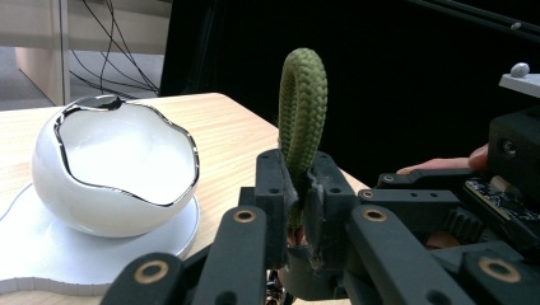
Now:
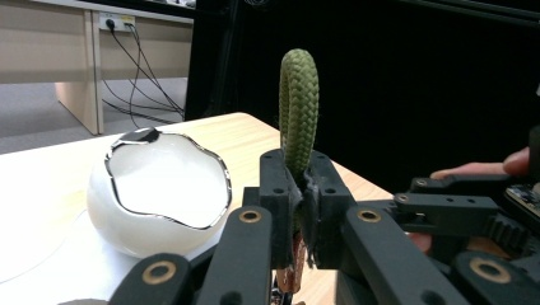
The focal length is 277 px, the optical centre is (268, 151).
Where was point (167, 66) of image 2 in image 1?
[143, 41]
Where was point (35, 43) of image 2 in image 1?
out of view
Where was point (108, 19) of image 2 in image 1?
out of view
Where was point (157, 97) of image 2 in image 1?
[131, 73]
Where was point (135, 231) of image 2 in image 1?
[87, 205]
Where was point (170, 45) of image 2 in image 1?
[147, 18]
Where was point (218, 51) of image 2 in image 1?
[198, 29]
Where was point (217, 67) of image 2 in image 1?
[196, 46]
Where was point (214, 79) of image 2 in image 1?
[193, 58]
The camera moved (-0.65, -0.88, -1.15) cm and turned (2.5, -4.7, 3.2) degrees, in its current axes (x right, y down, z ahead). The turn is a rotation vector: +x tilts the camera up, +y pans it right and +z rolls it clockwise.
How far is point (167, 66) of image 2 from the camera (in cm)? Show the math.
Match in image 1: (143, 41)
Lens distortion: small
Corrected for the turn = (143, 41) rotated by (-2.5, 4.7, -3.2) degrees = (166, 64)
Disparity in y = 64 − 66 = -2 px, too small to triangulate
Depth by eye ≈ 167.3 cm
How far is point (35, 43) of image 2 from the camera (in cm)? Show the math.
Match in image 1: out of view, so can't triangulate
Depth by eye ≈ 121.2 cm
